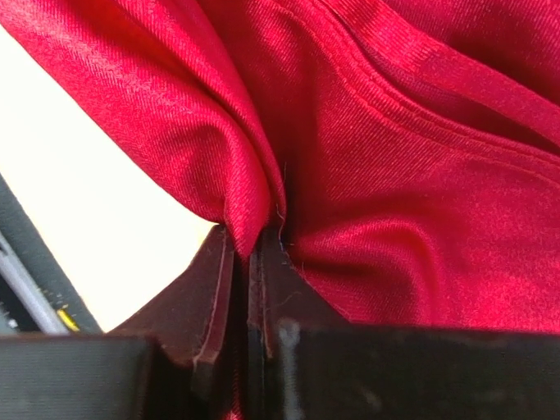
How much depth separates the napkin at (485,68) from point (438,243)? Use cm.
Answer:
about 2.4 cm
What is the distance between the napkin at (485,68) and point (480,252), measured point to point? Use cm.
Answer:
about 5.1 cm
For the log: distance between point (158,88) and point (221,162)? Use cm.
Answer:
about 2.5 cm
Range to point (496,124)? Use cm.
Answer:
about 12.9 cm
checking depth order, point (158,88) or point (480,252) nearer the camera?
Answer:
point (158,88)
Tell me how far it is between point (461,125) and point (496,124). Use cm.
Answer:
about 0.8 cm
